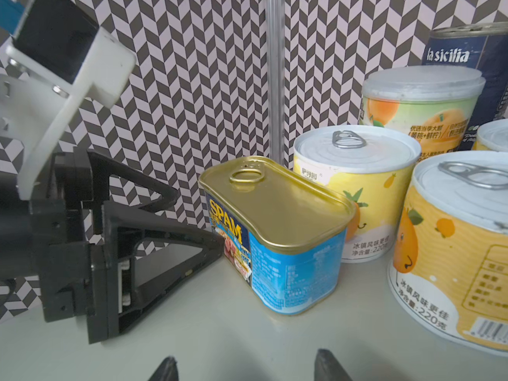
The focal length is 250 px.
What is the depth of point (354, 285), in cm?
15.9
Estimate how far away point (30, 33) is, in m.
0.12
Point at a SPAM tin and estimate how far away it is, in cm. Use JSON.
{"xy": [279, 218], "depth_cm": 13.6}
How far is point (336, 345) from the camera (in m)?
0.13
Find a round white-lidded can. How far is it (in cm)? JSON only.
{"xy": [359, 160], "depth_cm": 15.6}
